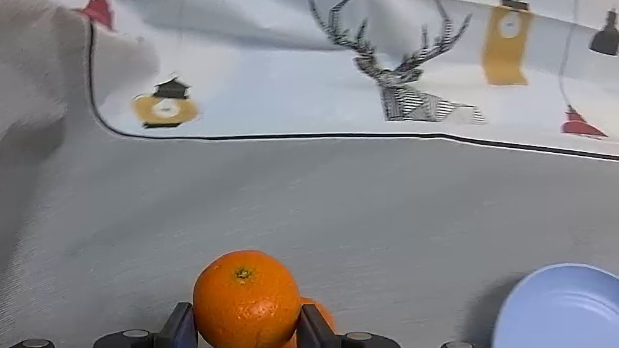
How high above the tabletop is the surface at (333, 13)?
2.3 in
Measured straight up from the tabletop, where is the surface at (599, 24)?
4.2 in
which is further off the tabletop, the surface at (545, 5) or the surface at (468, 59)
the surface at (545, 5)
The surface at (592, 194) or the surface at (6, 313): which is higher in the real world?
the surface at (6, 313)
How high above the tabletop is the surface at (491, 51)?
1.4 in
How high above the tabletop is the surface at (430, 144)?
0.0 in
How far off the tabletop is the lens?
9.7 in
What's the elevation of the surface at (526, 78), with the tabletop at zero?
0.6 in
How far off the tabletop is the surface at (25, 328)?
0.8 in
